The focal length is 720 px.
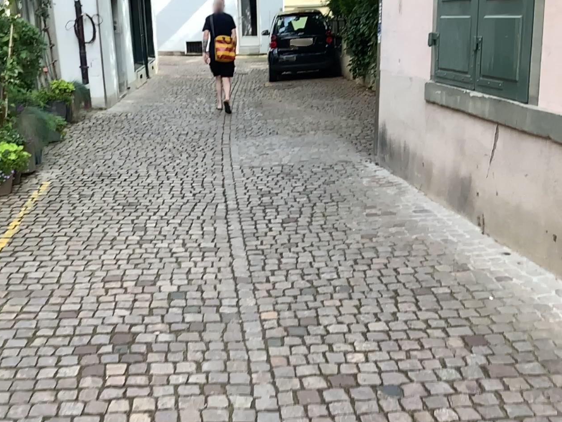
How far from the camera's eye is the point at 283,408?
2.75 metres

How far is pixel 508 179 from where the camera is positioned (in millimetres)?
4378

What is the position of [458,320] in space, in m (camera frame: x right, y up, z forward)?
(0.84, -0.53, 3.47)

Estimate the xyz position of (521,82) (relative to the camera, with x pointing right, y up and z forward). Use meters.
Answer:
(1.36, 0.73, 4.17)

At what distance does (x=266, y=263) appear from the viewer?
429 centimetres

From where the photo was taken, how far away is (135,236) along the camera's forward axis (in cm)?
482

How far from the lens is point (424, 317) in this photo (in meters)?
3.52

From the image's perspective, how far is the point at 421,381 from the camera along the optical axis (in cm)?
292

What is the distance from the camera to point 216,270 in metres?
4.20

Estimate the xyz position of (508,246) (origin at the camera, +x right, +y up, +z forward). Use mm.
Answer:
(1368, -218, 4416)

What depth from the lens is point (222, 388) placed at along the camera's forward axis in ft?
9.51

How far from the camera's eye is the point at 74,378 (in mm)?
2943

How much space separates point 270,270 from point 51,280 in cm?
127
